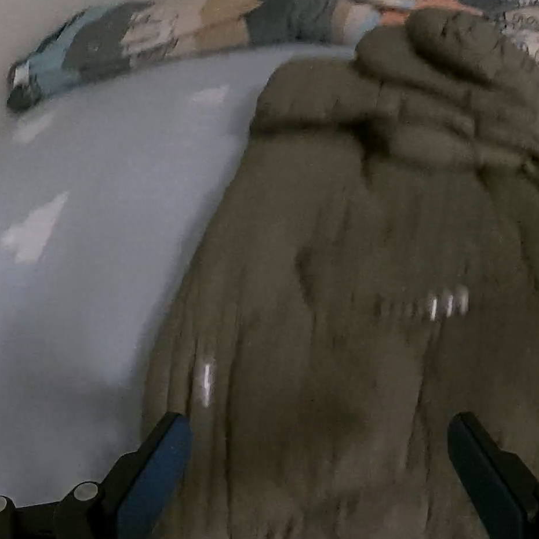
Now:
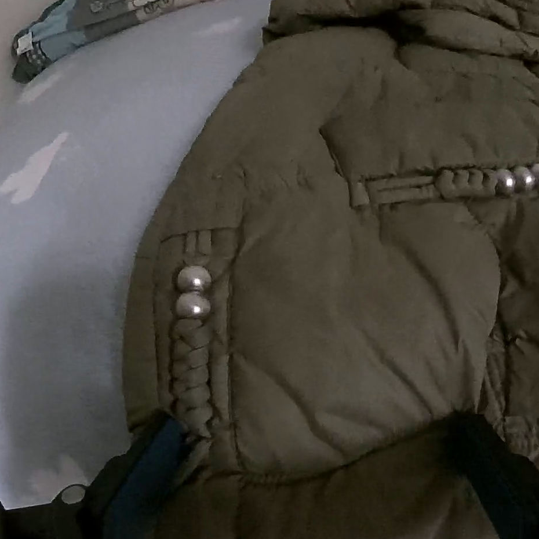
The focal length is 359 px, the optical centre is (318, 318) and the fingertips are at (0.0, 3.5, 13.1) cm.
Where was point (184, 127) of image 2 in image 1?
[179, 219]
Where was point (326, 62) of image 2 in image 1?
[302, 180]
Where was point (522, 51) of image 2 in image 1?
[473, 164]
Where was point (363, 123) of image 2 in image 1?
[328, 254]
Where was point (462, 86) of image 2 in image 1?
[413, 208]
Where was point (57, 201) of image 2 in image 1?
[63, 271]
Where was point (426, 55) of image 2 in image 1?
[388, 170]
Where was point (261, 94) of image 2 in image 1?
[249, 217]
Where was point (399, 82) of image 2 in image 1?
[361, 208]
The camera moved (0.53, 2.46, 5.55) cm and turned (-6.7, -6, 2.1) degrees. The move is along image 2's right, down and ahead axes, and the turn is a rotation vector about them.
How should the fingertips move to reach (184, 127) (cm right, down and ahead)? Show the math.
In image 1: (179, 219)
Lens distortion: too large to triangulate
Depth by eye ~ 21.8 cm
Right of the camera ~ -9.7 cm
Down from the camera ~ -13.7 cm
From the fingertips = (right, down, depth) - fingertips = (-9.7, -13.7, 21.8) - (0.0, 3.5, 13.1) = (-9.7, -17.2, 8.7) cm
Would the fingertips close on that exact spot? no
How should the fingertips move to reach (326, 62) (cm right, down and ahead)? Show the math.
In image 1: (302, 180)
Lens distortion: too large to triangulate
Depth by eye ~ 16.9 cm
Right of the camera ~ 0.4 cm
Down from the camera ~ -14.8 cm
From the fingertips = (right, down, depth) - fingertips = (0.4, -14.8, 16.9) - (0.0, 3.5, 13.1) = (0.4, -18.3, 3.8) cm
Would the fingertips close on that exact spot? no
